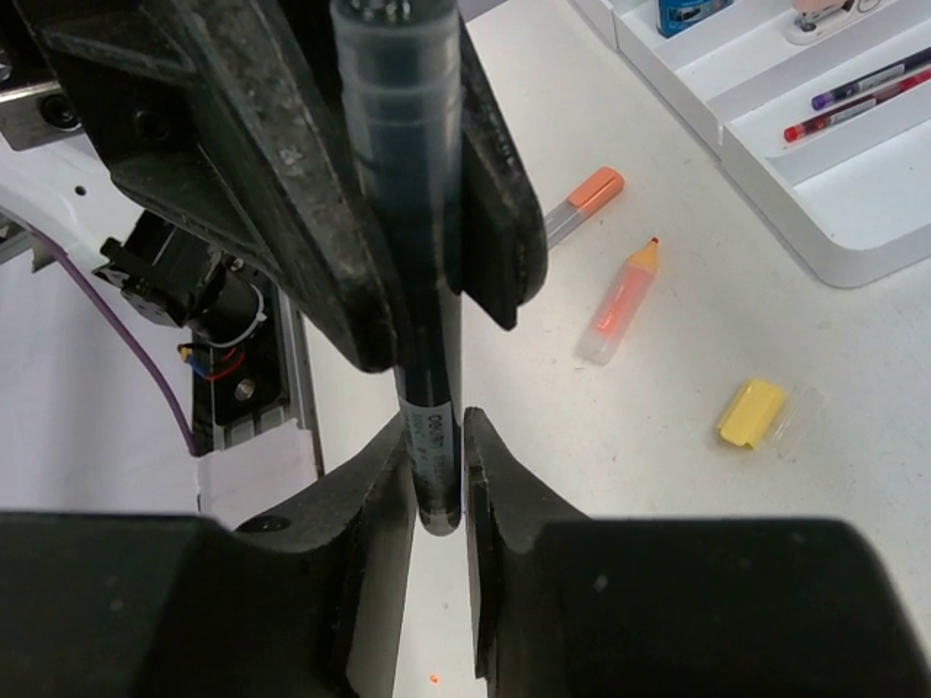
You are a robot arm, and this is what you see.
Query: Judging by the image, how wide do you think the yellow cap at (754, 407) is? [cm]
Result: 2.4 cm
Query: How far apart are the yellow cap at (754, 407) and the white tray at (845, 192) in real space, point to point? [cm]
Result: 17.4 cm
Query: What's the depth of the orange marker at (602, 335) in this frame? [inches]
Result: 15.1 in
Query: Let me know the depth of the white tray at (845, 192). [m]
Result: 0.380 m
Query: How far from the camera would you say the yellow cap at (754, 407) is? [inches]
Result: 12.9 in
